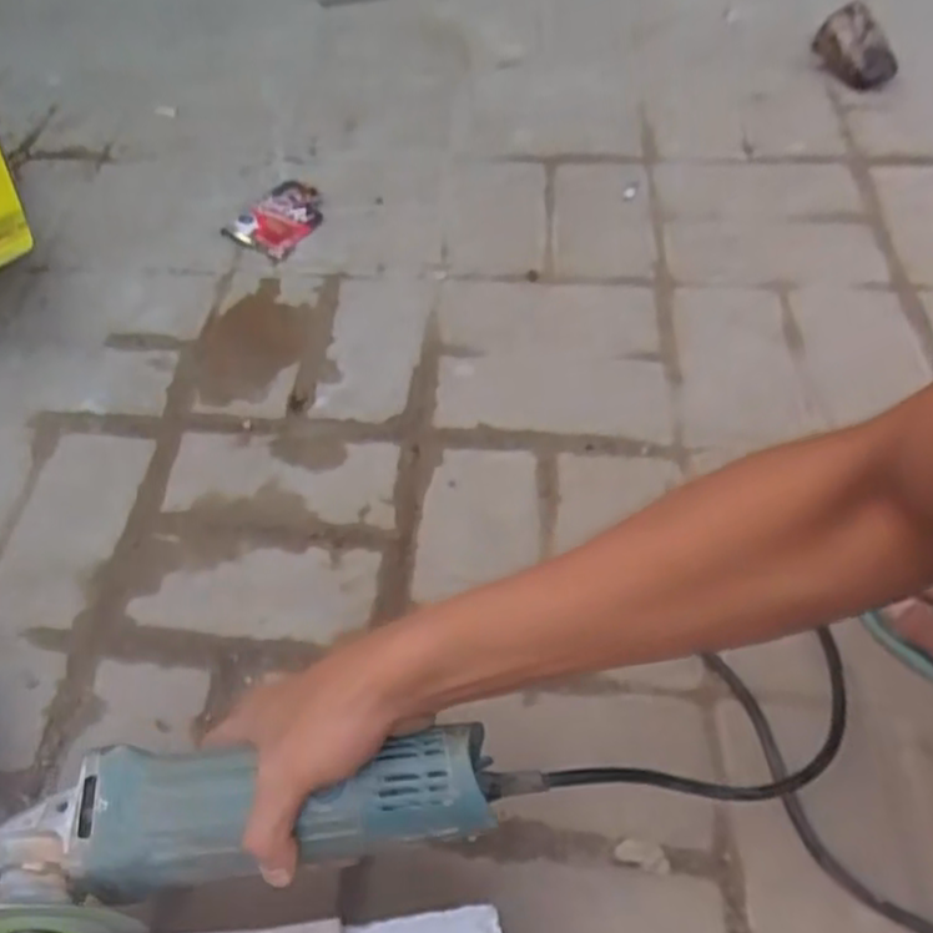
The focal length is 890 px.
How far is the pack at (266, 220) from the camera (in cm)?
96.0
